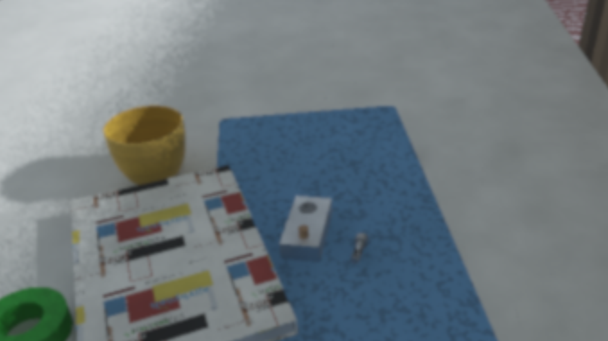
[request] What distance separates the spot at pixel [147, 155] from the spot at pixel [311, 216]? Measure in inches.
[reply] 7.0 inches.
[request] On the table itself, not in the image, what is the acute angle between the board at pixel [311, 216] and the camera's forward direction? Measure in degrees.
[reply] 14 deg.
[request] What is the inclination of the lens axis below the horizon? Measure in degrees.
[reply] 35 deg.
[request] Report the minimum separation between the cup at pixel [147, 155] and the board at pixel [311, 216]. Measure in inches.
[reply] 5.4 inches.
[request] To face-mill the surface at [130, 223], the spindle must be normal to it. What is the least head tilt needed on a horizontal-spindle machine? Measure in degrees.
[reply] 90 deg.
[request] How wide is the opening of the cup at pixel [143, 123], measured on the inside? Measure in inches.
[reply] 3.0 inches.
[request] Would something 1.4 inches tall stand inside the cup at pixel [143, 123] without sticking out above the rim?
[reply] Yes.
